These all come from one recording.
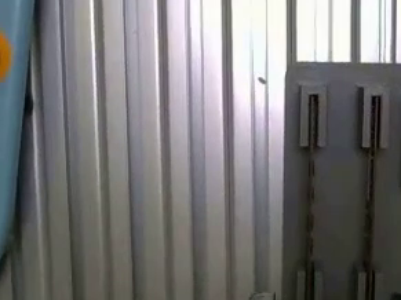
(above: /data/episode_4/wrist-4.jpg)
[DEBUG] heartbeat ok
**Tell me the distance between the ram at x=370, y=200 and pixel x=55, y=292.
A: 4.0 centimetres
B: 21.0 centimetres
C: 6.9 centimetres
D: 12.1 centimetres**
B

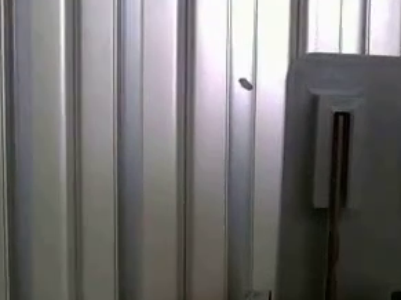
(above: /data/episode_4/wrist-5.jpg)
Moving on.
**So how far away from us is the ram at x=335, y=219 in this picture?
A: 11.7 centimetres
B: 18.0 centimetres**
B

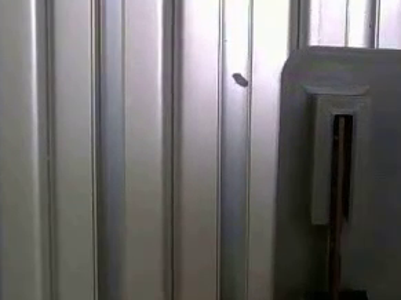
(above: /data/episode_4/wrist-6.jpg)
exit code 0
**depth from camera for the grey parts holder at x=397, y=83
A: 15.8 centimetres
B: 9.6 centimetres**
A

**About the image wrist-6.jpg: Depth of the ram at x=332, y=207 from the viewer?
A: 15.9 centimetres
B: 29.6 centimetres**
A

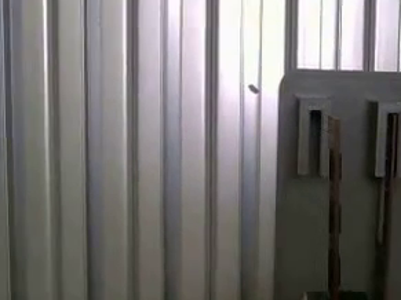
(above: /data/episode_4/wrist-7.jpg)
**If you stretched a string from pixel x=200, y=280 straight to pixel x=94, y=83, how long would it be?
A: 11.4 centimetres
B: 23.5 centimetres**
A

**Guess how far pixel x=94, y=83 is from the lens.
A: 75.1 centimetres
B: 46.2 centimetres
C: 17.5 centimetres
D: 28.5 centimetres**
D

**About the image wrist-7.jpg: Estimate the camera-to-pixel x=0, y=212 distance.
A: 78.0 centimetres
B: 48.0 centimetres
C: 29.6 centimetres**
C

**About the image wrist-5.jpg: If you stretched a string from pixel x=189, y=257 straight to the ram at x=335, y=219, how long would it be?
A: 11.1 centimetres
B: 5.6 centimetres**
B

